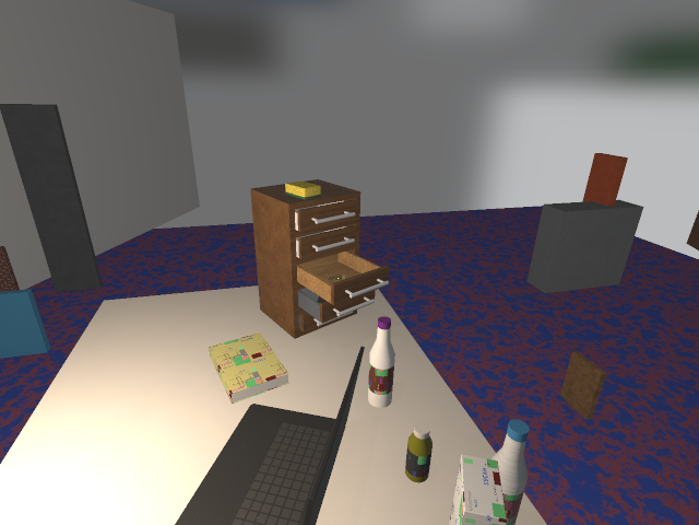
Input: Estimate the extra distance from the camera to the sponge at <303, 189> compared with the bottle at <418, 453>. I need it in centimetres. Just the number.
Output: 35.0
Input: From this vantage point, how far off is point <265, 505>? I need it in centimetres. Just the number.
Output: 72.3
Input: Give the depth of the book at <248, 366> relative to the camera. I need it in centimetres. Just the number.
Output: 105.8
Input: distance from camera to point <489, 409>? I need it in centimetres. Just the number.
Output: 223.5
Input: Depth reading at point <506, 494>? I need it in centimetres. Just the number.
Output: 64.1
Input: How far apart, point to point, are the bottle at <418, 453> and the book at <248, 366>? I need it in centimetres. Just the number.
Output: 51.0
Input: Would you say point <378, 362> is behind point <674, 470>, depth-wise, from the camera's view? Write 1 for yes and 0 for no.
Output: 0
